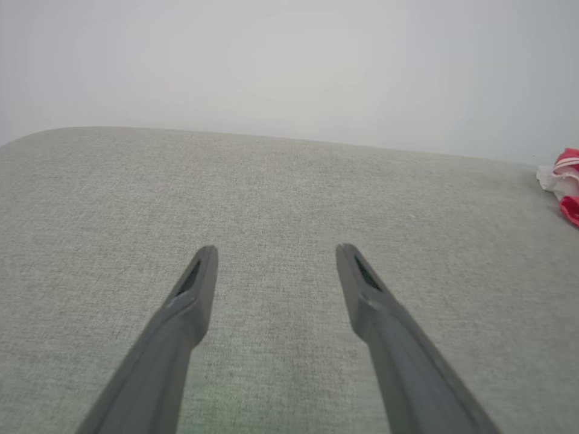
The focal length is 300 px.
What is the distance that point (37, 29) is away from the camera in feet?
1.303

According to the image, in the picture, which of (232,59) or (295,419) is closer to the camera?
(295,419)

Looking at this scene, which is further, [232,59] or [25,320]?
[232,59]

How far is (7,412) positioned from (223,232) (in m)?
0.141

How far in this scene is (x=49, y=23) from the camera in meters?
0.394

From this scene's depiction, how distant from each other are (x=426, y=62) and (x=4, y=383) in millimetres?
562

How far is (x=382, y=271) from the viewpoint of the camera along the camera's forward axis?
0.197 meters

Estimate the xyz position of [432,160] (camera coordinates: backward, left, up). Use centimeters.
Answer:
(-34.6, -16.5, 6.5)

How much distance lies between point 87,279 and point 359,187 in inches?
8.76

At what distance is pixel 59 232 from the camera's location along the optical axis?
205 millimetres

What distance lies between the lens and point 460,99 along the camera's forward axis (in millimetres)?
485

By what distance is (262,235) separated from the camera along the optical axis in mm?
213

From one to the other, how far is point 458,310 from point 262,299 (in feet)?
0.381

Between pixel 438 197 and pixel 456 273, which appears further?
pixel 438 197

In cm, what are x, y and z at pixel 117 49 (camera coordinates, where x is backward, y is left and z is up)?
(-42.1, 25.6, 25.0)

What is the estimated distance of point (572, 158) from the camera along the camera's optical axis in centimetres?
28.5

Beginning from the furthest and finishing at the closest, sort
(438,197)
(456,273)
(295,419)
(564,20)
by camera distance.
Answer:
(564,20), (438,197), (456,273), (295,419)

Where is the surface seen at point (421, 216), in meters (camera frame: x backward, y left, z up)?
(-0.248, -0.109, 0.001)

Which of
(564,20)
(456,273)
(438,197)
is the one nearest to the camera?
(456,273)

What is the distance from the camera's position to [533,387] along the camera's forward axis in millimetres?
151

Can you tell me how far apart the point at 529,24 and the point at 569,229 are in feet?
1.160

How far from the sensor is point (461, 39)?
430mm

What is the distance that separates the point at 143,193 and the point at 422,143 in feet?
1.541
